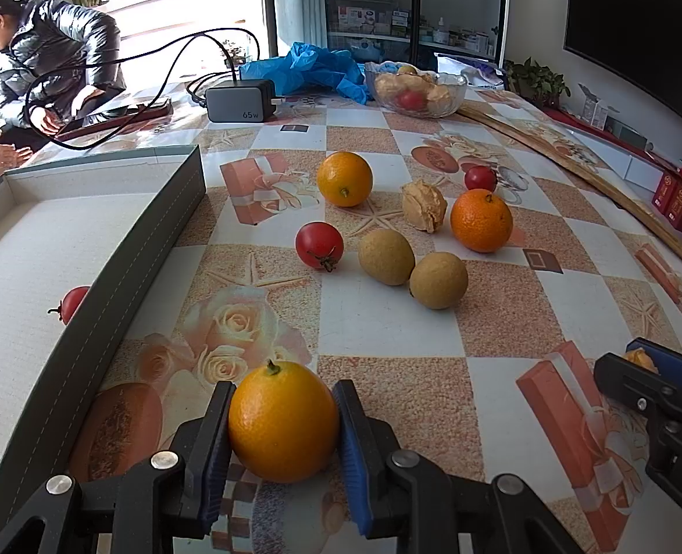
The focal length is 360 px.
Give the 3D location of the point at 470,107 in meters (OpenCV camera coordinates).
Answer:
(0.195, -0.245, 0.454)

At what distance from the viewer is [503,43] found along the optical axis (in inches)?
56.37

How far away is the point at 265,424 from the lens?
0.282 feet

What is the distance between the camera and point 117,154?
0.204 m

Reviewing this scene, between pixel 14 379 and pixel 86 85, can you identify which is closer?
pixel 14 379

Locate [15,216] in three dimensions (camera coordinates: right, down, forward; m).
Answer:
(-0.268, -0.059, 0.205)

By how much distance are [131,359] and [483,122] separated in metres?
0.444

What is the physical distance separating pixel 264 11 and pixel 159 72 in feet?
1.855

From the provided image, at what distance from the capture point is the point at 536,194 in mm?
269

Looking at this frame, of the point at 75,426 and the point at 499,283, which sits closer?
the point at 75,426

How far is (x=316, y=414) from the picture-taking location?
0.299 feet

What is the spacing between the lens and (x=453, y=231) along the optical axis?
0.201 m

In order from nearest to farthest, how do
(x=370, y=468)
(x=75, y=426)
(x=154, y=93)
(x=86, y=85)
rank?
(x=370, y=468) → (x=75, y=426) → (x=154, y=93) → (x=86, y=85)

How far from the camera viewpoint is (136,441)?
0.104 metres

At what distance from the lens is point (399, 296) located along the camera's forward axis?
0.554 ft

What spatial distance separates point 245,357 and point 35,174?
248mm

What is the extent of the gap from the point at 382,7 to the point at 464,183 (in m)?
1.746
